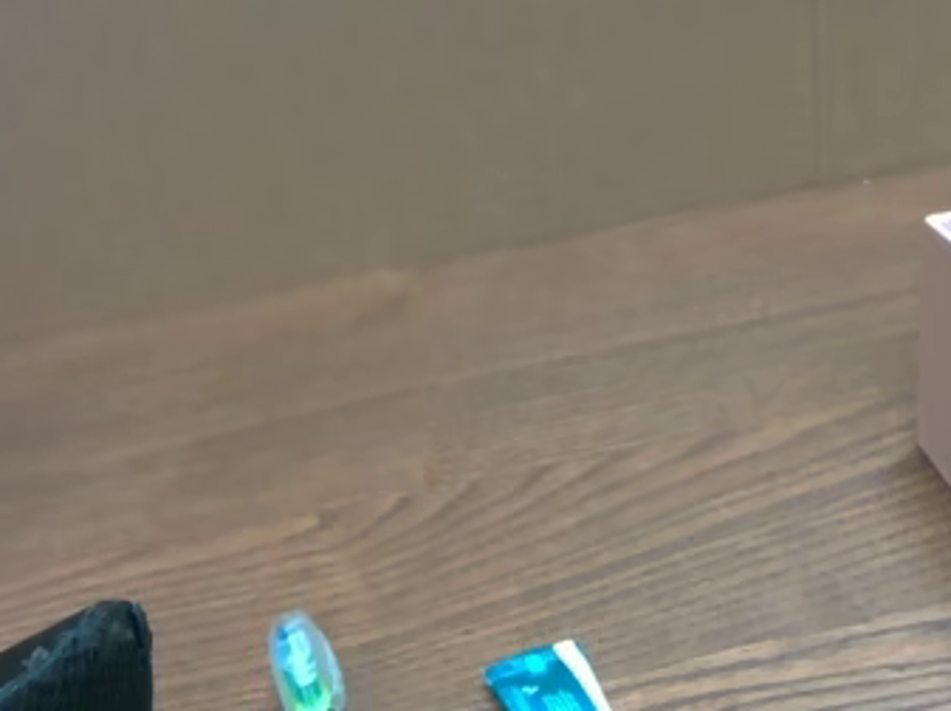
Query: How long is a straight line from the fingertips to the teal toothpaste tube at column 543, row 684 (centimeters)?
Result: 21.1 cm
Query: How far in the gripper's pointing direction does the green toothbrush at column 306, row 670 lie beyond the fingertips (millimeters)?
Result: 146 mm
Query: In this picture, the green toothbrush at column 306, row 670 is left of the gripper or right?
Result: Left
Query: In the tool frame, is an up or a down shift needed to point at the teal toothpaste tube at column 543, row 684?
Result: Down
